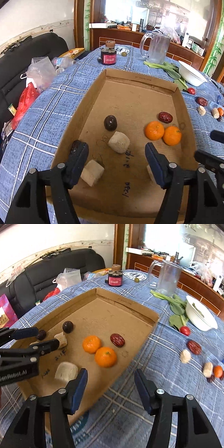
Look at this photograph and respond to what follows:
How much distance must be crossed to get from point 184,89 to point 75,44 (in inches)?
54.58

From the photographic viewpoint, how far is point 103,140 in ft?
0.563

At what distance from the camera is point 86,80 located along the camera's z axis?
28.2cm

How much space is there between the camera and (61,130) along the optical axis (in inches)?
7.19

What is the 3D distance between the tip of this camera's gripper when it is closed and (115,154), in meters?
0.038

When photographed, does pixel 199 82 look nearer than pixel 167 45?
Yes

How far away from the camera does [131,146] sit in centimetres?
16.6

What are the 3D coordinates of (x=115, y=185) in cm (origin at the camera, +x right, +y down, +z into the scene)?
(0.4, 10.4, 12.5)

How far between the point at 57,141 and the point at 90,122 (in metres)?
0.073

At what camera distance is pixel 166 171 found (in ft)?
0.207

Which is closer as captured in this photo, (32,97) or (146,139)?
(146,139)

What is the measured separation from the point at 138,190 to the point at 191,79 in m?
0.404

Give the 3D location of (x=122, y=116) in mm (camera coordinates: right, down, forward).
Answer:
(21, 8, 207)

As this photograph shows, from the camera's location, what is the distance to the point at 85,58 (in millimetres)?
374

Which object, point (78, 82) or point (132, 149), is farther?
point (78, 82)

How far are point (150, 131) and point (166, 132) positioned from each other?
0.031 metres

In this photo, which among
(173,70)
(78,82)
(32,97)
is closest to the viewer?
(78,82)

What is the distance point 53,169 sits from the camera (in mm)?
62

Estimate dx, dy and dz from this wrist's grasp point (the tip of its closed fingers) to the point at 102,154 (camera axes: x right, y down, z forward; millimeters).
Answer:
(-21, 27, 26)

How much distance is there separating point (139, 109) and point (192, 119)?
0.487ft

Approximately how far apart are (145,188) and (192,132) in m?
0.129

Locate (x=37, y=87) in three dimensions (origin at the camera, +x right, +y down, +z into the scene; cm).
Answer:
(-47.6, -15.5, 53.9)

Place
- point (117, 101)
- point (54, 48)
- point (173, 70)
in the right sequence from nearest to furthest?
point (117, 101) < point (173, 70) < point (54, 48)

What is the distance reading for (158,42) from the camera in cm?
31.5

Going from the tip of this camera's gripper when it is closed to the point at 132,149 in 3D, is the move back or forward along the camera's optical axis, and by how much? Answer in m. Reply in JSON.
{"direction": "forward", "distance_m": 0.034}

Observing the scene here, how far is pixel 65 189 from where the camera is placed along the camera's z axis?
0.048 metres

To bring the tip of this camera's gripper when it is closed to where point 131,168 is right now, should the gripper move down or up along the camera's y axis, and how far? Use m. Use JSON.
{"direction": "down", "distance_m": 0.045}
